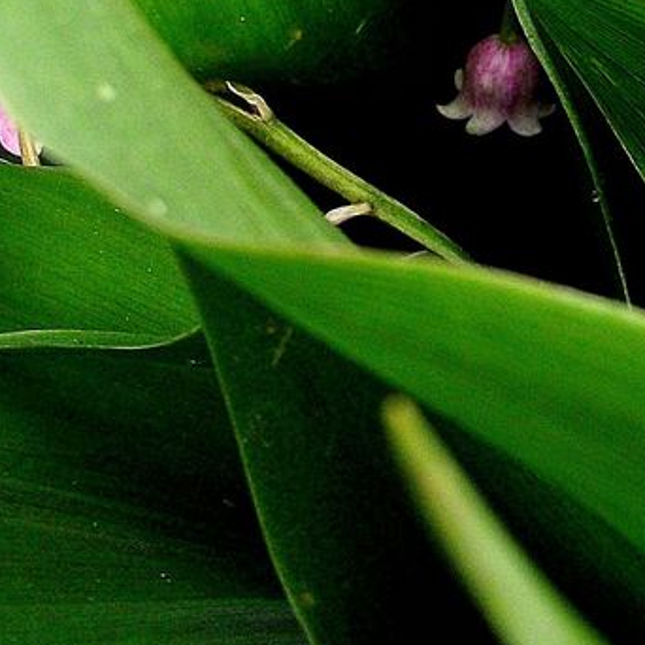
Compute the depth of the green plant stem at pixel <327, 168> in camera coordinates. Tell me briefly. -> The camera is 147 mm from the green plant stem at pixel <327, 168>.
